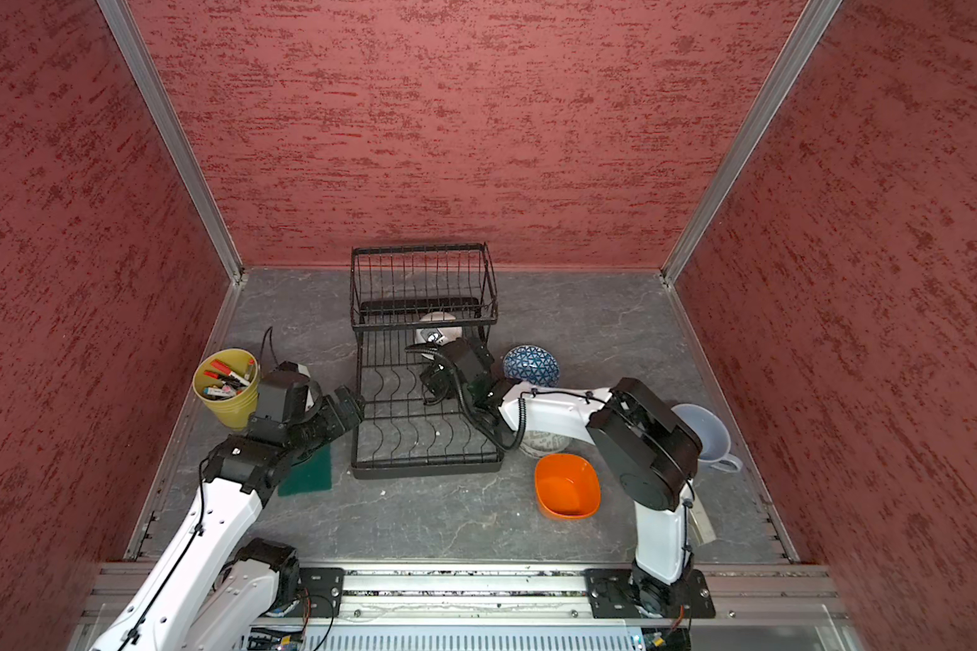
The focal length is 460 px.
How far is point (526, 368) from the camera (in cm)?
98.2
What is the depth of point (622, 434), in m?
0.508
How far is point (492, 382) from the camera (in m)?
0.761
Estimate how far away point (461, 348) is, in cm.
74.0
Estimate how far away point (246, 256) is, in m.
1.251
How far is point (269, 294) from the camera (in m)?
1.186
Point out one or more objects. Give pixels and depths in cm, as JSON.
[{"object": "green sponge cloth", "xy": [312, 473], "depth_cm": 87.8}, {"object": "red handled tool in cup", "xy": [228, 377], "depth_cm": 89.0}]
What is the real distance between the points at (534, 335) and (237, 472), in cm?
75.7
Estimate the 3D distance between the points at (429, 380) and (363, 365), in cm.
20.2
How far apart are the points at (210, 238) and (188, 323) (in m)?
0.236
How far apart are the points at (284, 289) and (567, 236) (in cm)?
75.5
